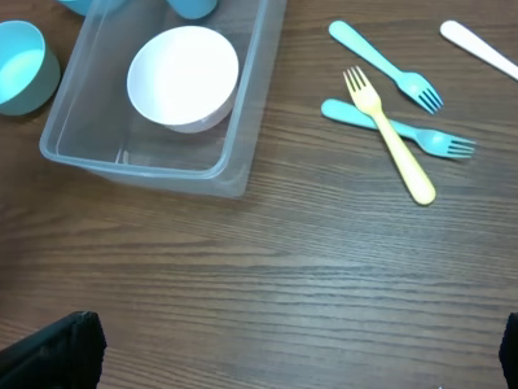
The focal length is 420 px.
the teal utensil @ column 412, row 82 lateral offset from jaws (inches; positive means left): -4.7
the teal utensil @ column 412, row 82 forward distance from tips along the gripper's pointing direction (inches): 14.6
tool tip to the white bowl @ column 183, row 75 along axis (inches): 15.8
